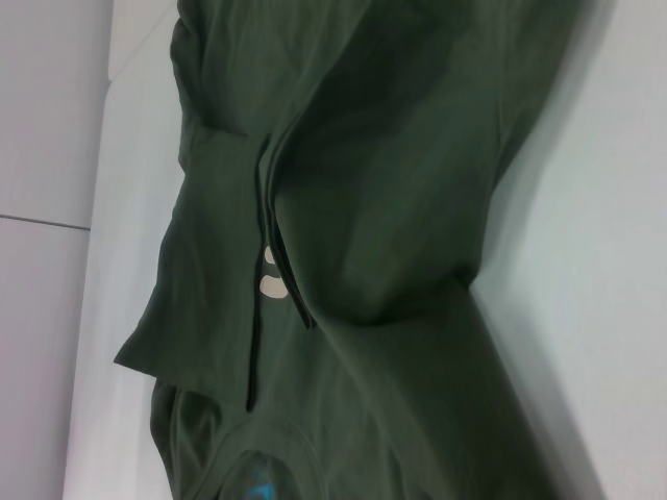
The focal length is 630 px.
[request] Answer this for the image: the letters near [274, 286] closer to the camera than the folded shirt near [365, 208]? (yes/no)
[reply] No
[request] camera to pixel [646, 80] distance pls
Round it.
[reply] 8 inches
[request] How far does pixel [443, 154] lie from the point of view of this shot? Round it.
[reply] 10 inches
